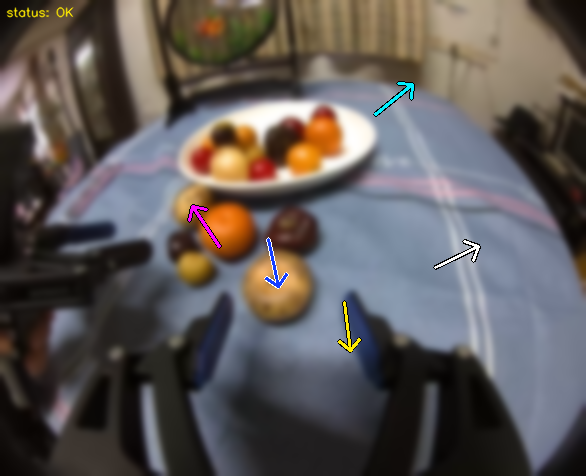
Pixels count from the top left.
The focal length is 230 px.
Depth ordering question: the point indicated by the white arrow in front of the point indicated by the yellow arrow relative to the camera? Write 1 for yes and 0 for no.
0
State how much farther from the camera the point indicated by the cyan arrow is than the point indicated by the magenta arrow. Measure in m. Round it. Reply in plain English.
0.59 meters, approximately.
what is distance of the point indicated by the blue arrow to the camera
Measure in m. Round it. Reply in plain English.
I'd estimate 0.13 meters.
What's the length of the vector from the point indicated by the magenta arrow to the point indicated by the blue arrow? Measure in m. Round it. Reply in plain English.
Looks like 0.12 meters.
